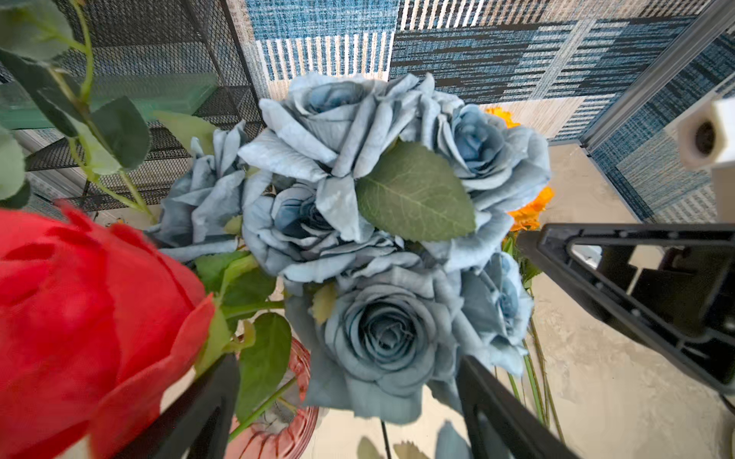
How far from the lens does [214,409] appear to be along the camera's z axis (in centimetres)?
7.4

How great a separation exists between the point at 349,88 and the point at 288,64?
35.9 cm

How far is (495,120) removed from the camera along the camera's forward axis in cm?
10.9

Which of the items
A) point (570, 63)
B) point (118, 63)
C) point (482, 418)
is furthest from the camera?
point (570, 63)

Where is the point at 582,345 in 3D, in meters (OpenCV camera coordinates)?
(0.379, 0.193, 0.428)

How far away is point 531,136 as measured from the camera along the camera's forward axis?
11.7cm

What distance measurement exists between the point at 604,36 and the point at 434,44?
1.087ft

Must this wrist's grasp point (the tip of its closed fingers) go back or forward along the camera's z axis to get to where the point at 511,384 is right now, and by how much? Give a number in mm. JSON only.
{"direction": "forward", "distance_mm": 302}

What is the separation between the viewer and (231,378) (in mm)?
84

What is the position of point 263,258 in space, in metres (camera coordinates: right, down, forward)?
(-0.041, 0.015, 0.113)

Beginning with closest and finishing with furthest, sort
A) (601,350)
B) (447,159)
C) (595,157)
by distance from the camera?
(447,159) < (601,350) < (595,157)

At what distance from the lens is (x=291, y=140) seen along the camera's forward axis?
10.6 cm

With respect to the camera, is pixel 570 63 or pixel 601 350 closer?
pixel 601 350

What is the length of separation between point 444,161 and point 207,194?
104 millimetres

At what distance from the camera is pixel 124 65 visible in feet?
1.146

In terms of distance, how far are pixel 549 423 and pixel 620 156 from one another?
617 millimetres

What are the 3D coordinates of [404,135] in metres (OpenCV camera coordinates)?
(0.020, -0.034, 0.107)

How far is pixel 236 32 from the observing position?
0.356m

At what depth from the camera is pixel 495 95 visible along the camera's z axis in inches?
20.95

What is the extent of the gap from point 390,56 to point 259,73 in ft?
0.708

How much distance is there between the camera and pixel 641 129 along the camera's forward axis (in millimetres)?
582

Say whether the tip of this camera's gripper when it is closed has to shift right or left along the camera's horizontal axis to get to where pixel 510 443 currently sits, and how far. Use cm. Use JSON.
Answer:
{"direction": "right", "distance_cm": 4.2}

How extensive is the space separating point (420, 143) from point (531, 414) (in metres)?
0.091

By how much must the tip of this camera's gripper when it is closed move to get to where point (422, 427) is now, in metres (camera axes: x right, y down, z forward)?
(0.096, 0.224, 0.273)

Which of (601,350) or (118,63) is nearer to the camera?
(118,63)

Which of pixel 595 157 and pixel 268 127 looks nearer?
pixel 268 127

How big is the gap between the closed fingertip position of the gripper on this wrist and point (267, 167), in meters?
0.083
